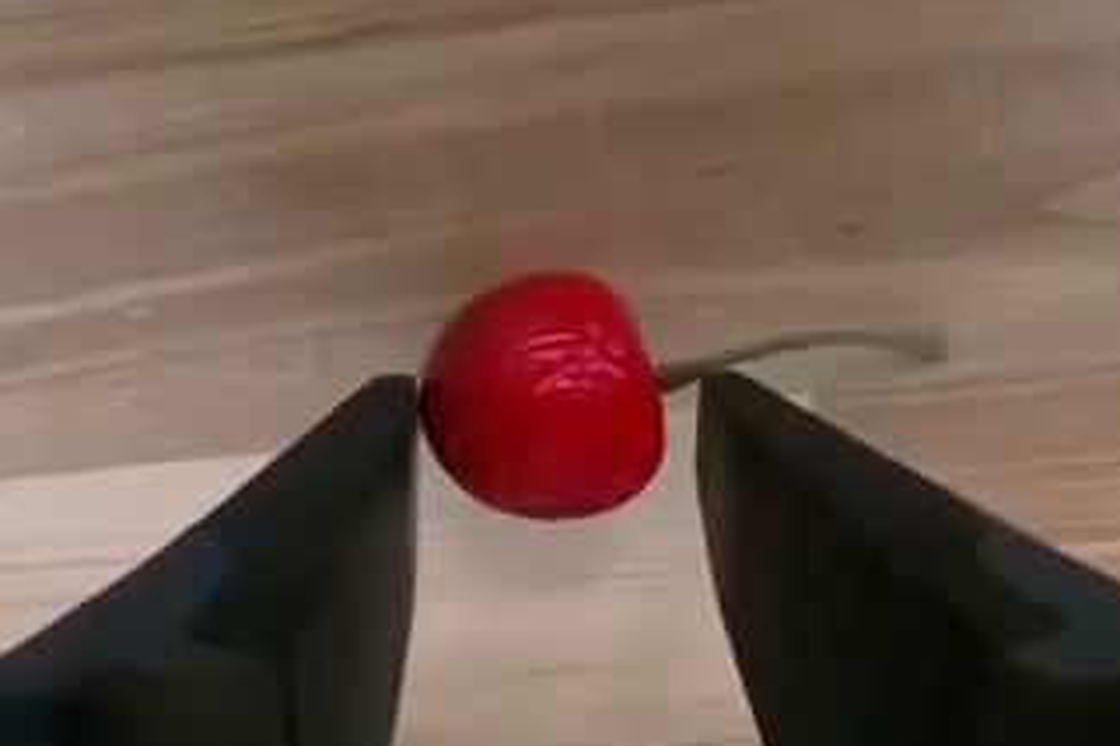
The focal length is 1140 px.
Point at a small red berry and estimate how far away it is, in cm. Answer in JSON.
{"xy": [540, 397], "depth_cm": 10.3}
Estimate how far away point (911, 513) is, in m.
0.075
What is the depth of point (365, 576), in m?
0.077
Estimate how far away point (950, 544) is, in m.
0.070
